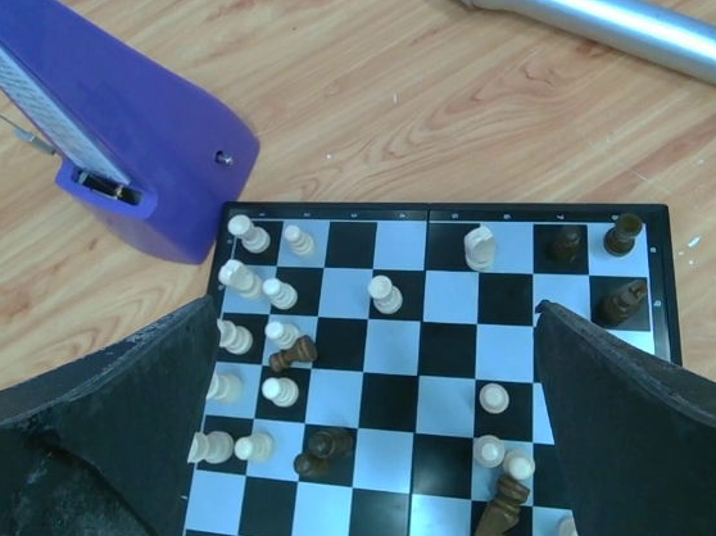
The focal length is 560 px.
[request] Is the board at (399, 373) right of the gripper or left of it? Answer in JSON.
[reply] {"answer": "right"}
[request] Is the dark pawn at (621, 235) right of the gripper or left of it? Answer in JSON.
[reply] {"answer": "right"}
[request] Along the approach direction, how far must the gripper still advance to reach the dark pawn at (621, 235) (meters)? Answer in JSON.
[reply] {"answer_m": 0.116}
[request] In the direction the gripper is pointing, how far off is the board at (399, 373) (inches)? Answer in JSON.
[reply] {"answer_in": 2.5}
